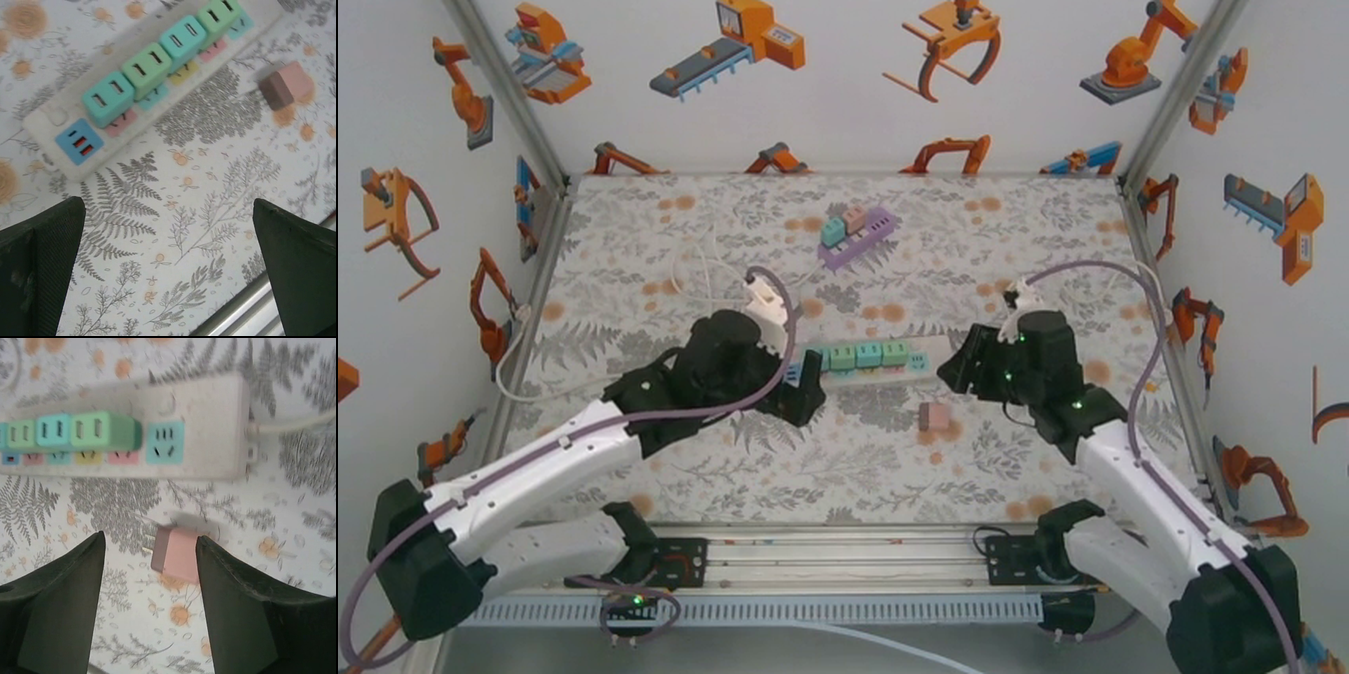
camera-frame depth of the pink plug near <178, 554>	23 centimetres
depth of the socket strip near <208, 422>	21 centimetres
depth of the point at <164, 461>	23 centimetres
